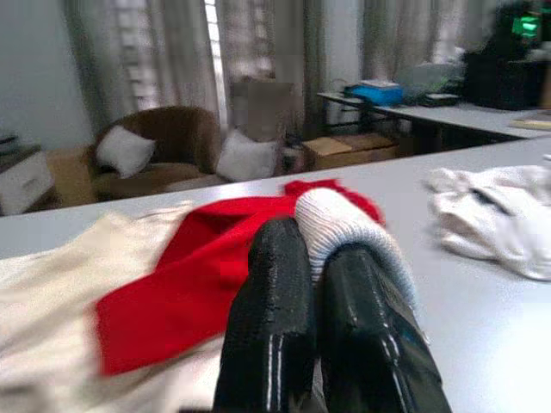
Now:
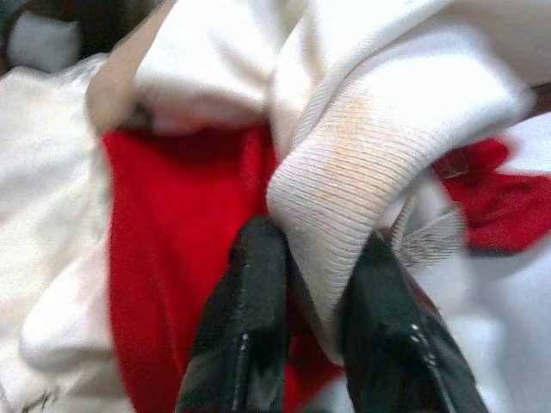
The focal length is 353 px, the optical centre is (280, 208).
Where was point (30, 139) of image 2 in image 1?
[115, 273]
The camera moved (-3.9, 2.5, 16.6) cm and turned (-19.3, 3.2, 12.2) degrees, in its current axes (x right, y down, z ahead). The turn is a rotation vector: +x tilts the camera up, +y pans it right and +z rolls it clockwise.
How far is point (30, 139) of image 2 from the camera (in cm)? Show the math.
Same point in image 1: (115, 273)
Lens distortion: small
With the camera's turn undone = (115, 273) rotated by (19.3, -3.2, -12.2) degrees = (99, 190)
Parallax in x = 99 - 30 = 69 px
Pixels from centre = 99 - 280 = -181 px
Depth = (focal length · move right - pixels from centre · move ahead) / parallax = (353 · (-3.9) - (-181) · 16.6) / 69 = (-1376.7 - (-3004.6)) / 69 = 1627.9 / 69 = 23.6 cm
